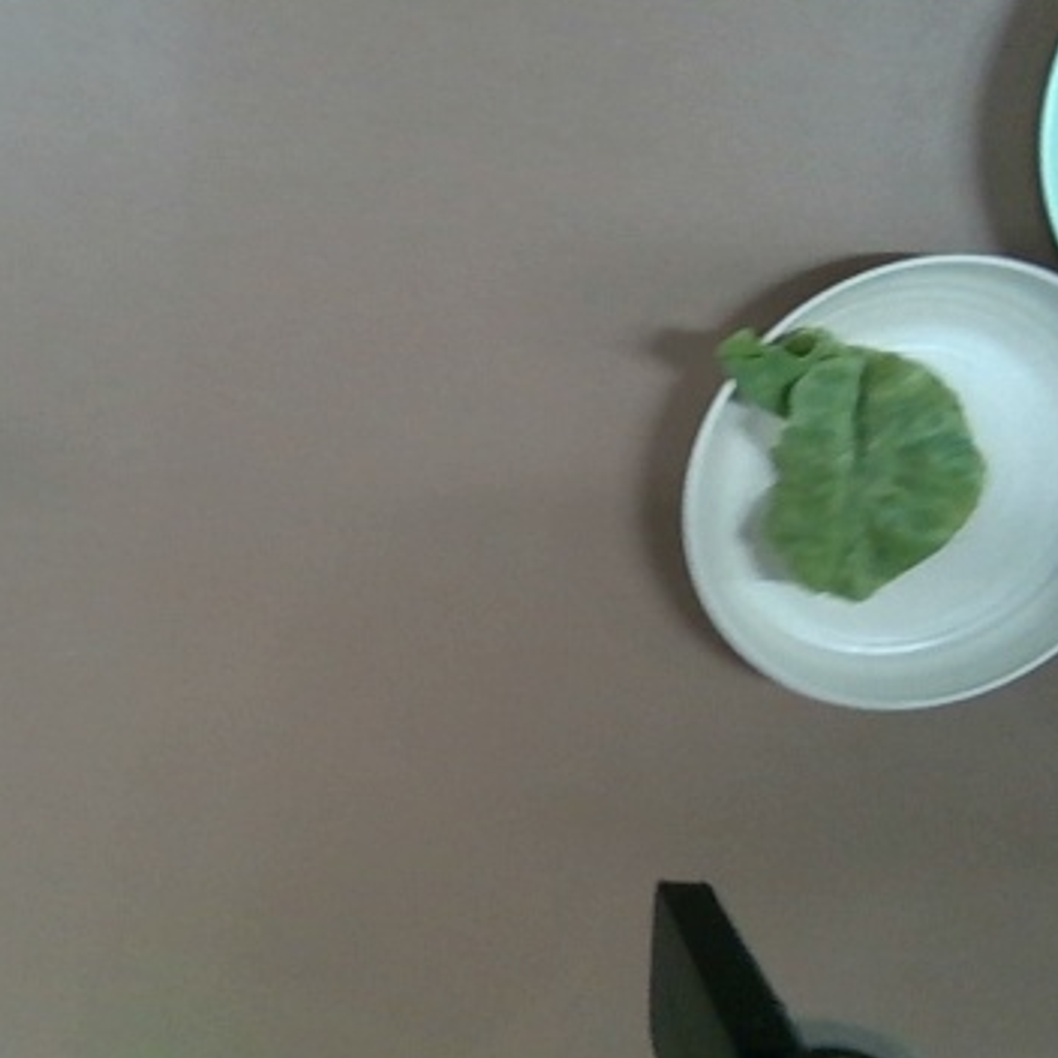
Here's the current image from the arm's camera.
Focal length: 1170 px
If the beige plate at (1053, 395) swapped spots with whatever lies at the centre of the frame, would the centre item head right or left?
Right
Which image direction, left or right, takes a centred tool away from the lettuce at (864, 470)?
Left
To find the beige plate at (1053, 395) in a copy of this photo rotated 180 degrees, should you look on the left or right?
Left
